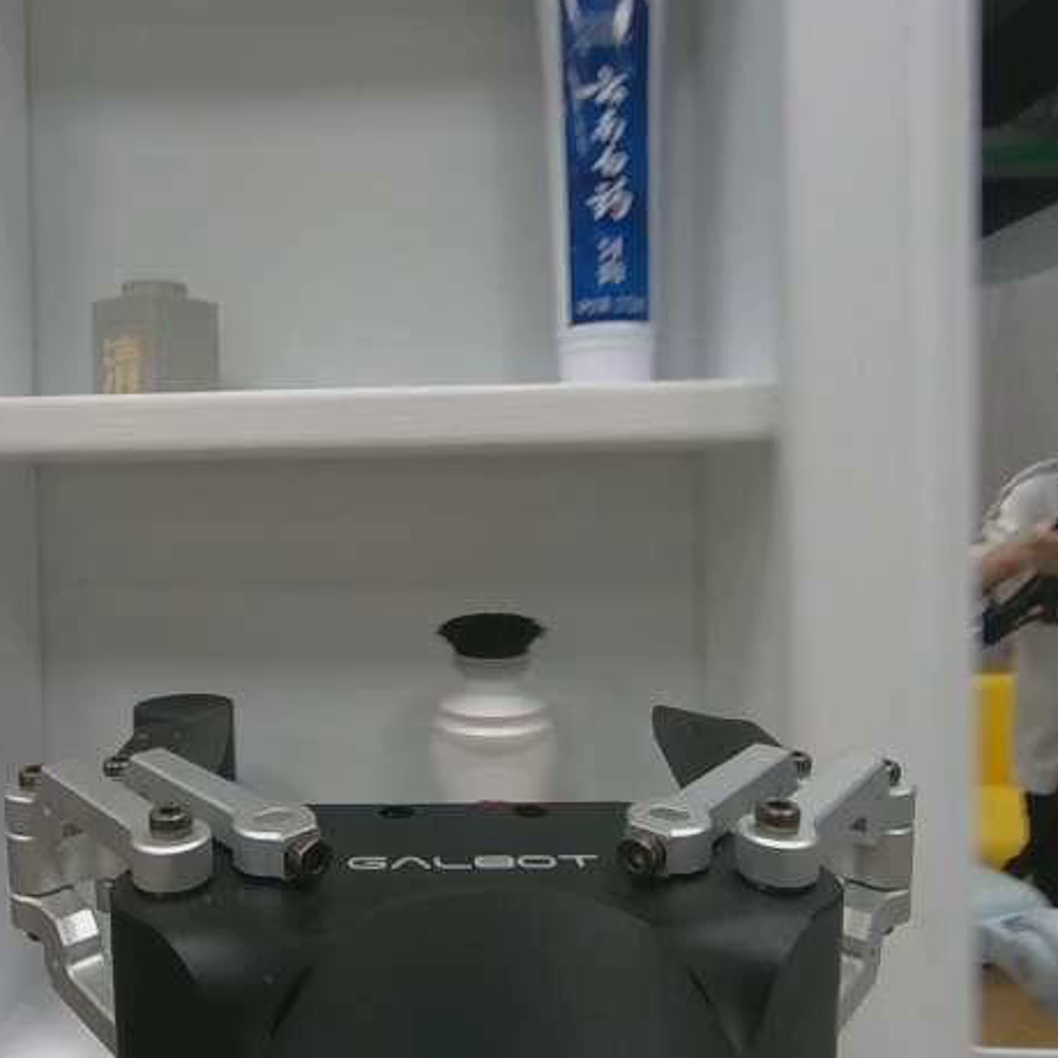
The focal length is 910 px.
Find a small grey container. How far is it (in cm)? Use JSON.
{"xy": [157, 339], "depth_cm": 30.5}
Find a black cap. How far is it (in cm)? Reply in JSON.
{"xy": [489, 637], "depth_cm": 29.8}
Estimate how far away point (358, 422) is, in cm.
26.5
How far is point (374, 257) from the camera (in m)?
0.359
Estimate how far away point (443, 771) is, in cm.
30.3
